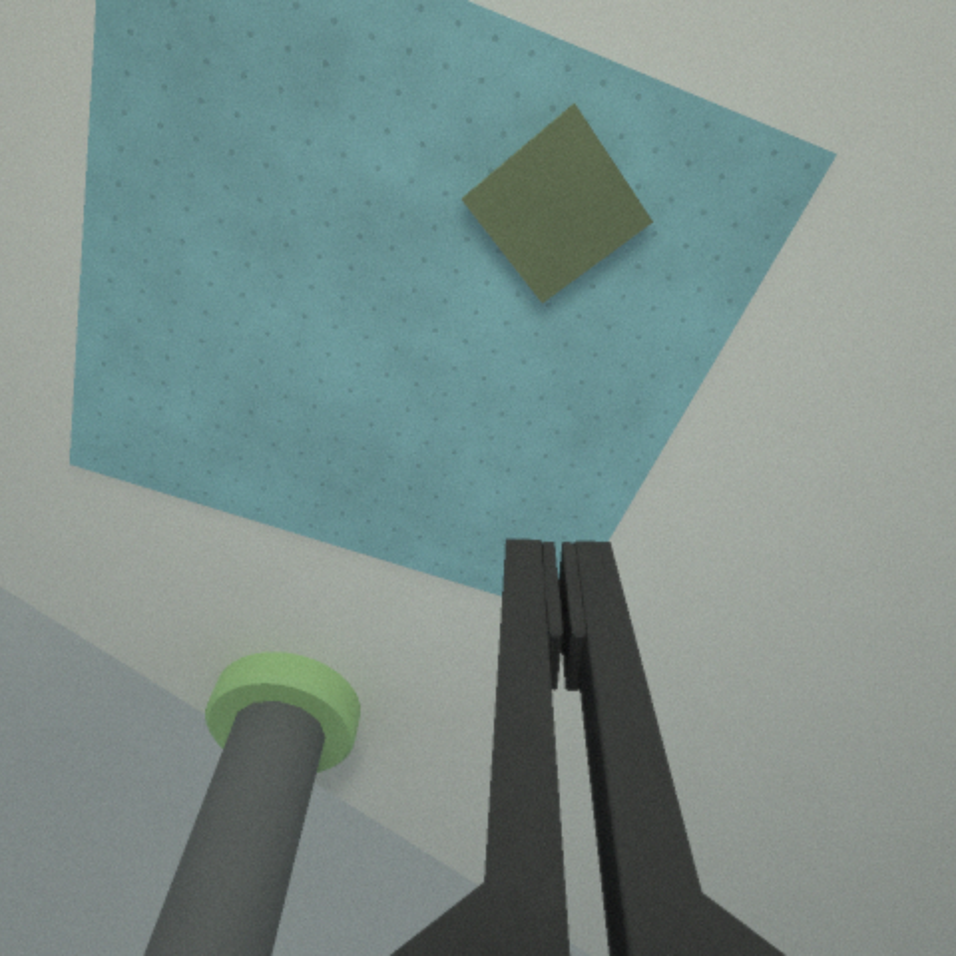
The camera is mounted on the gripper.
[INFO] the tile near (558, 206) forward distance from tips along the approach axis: 20.7 cm
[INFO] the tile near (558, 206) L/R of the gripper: right
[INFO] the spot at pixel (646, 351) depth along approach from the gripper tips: 21.0 cm
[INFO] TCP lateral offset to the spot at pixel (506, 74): 0.8 cm to the left
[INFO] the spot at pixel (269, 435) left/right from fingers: 11.5 cm to the left
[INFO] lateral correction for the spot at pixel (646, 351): 5.4 cm to the right
